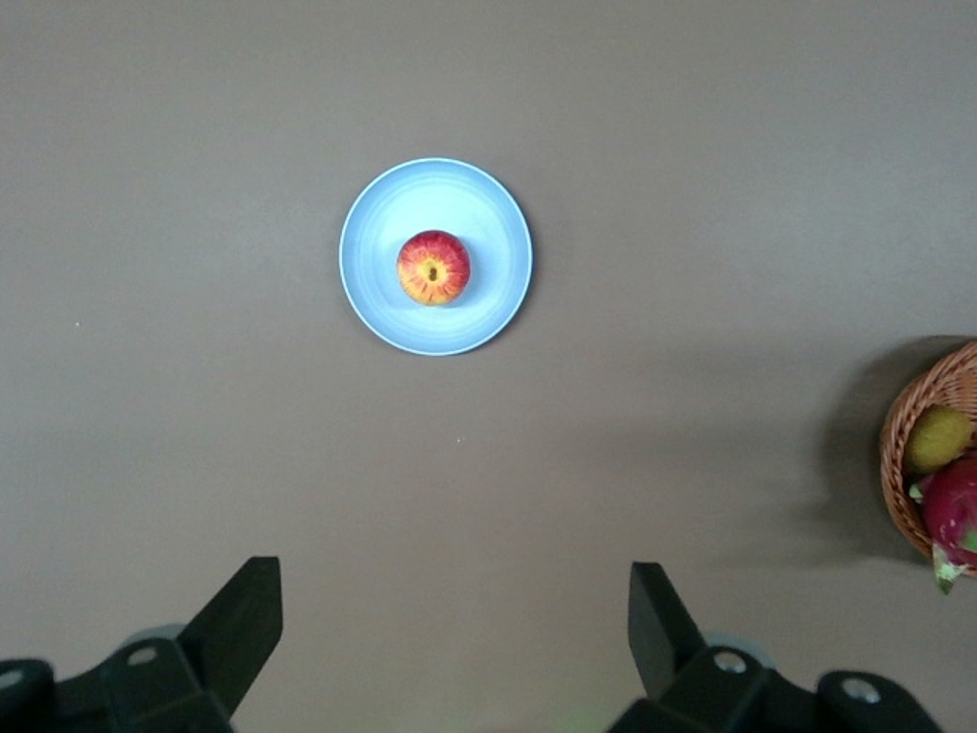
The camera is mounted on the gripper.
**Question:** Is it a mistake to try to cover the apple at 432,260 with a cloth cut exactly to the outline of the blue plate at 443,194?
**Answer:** no

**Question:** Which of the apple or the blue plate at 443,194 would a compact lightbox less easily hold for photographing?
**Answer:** the blue plate

